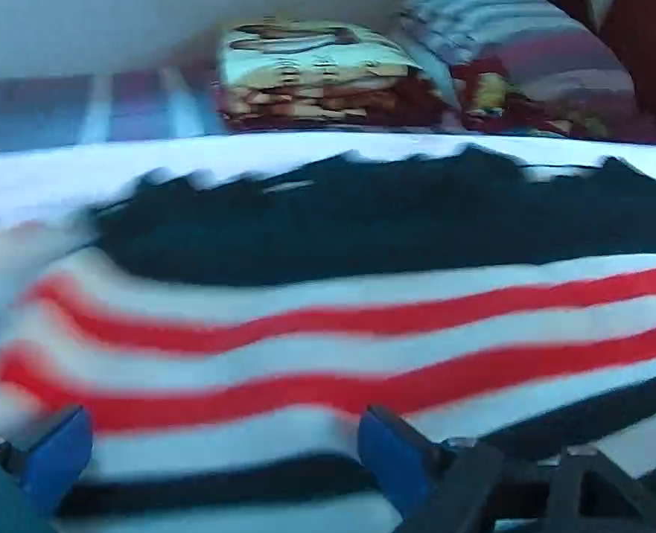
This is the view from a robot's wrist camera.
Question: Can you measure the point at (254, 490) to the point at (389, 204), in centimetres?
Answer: approx. 19.2 centimetres

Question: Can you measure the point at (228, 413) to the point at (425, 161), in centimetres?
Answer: approx. 23.5 centimetres

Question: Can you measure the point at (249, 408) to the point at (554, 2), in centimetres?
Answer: approx. 198.9 centimetres

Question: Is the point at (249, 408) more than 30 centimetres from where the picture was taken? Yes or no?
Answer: no

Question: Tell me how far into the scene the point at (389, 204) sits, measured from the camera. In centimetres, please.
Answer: approx. 30.2 centimetres

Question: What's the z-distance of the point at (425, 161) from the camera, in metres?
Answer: approx. 0.348 metres

